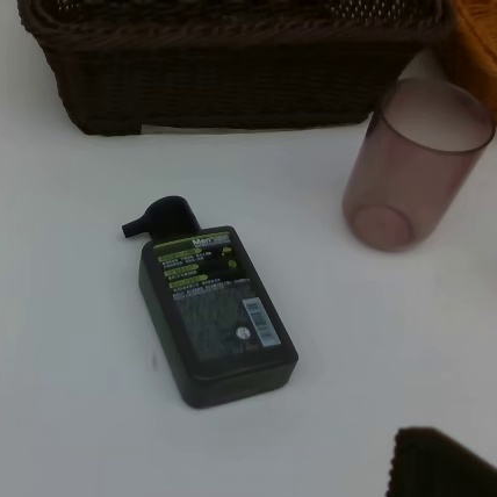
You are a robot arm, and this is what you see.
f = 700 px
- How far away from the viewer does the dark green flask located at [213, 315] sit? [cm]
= 39.5
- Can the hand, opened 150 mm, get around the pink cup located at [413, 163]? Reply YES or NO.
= YES
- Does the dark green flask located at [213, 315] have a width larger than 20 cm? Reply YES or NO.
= NO
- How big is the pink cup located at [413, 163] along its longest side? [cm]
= 11.3
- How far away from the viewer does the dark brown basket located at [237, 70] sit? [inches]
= 19.0
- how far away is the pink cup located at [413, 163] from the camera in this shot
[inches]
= 16.2
